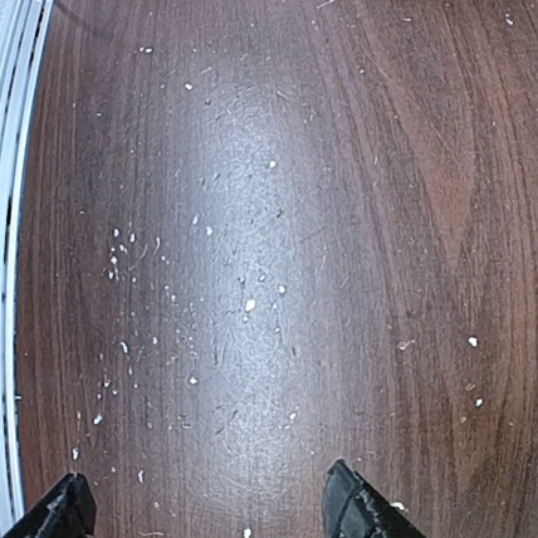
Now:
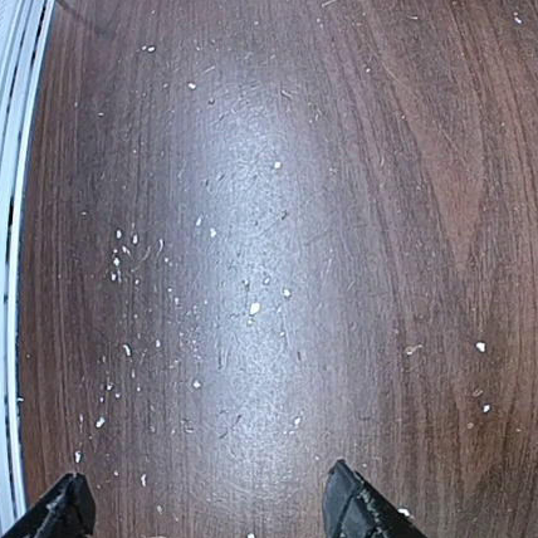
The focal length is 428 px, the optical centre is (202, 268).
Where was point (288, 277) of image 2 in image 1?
[283, 274]
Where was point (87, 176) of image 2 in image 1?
[85, 176]
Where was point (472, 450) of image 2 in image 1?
[465, 444]
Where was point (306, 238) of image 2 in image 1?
[300, 235]
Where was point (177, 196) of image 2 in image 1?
[174, 195]
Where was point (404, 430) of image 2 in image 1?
[397, 424]
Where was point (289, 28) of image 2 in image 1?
[285, 30]
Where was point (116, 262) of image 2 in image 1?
[113, 260]
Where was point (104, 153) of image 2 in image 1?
[102, 153]
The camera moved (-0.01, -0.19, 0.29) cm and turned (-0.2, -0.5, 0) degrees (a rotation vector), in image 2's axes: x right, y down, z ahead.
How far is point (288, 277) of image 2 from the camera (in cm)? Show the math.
Same point in image 1: (283, 274)
Lens distortion: small
With the camera's turn undone = (283, 274) rotated by (0.2, 0.5, 0) degrees = (287, 273)
Parallax in y = 273 − 277 = -4 px, too small to triangulate
Depth ≈ 16.8 cm
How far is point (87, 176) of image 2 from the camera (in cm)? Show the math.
Same point in image 1: (85, 176)
Lens distortion: small
With the camera's turn undone = (85, 176) rotated by (0.2, 0.5, 0) degrees = (89, 175)
Parallax in x = 89 − 87 = 2 px, too small to triangulate
Depth ≈ 25.1 cm
